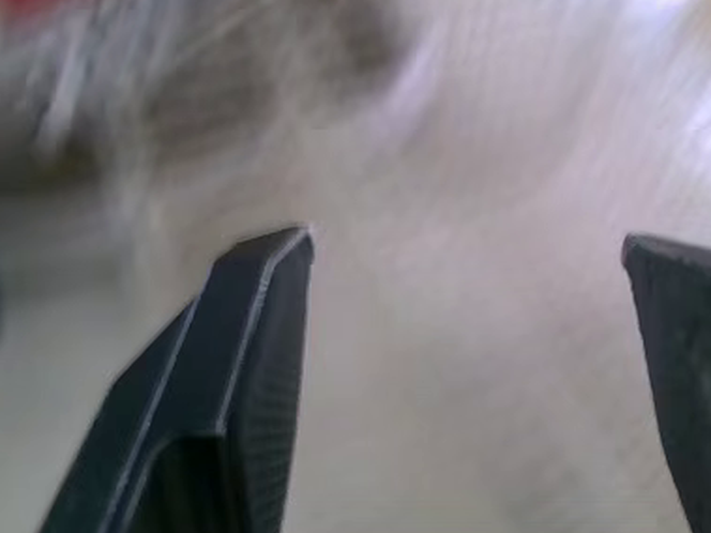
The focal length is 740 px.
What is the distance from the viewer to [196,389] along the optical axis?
0.219 feet

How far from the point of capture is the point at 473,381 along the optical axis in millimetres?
274

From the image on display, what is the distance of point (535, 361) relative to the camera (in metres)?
0.277

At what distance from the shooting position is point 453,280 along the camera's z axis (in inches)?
11.98

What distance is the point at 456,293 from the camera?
30.0 centimetres

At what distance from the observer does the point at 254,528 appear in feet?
0.229

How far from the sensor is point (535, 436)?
0.844ft

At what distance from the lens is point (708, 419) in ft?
0.241

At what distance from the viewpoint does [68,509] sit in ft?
0.209

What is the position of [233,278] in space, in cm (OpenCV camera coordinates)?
(-1.3, 0.1, 7.9)
